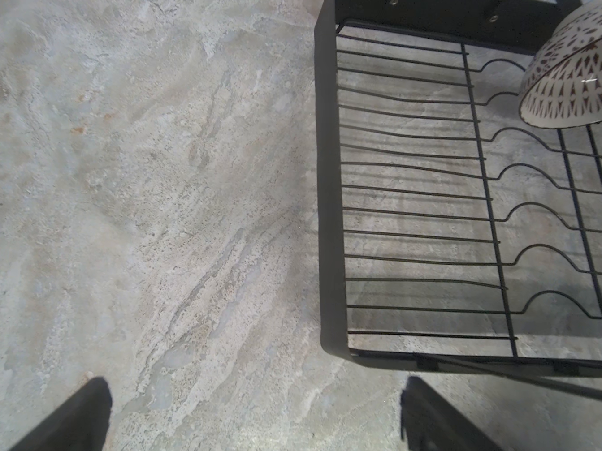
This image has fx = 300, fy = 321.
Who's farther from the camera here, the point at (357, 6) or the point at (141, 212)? point at (357, 6)
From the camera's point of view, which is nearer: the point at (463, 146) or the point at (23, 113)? point at (23, 113)
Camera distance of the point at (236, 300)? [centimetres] 22.6
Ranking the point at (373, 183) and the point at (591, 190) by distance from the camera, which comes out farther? point at (591, 190)
